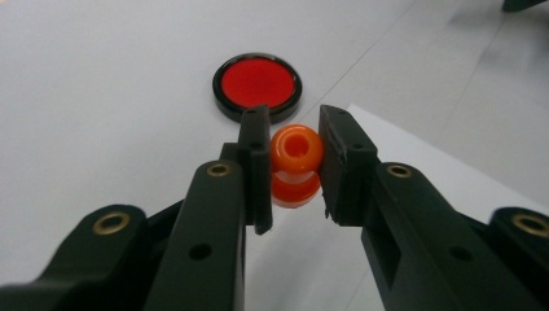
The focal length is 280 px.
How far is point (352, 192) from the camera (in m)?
0.09
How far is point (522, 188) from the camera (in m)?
0.19
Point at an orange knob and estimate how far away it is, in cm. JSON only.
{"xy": [295, 143], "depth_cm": 10.5}
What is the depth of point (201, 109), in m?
0.21
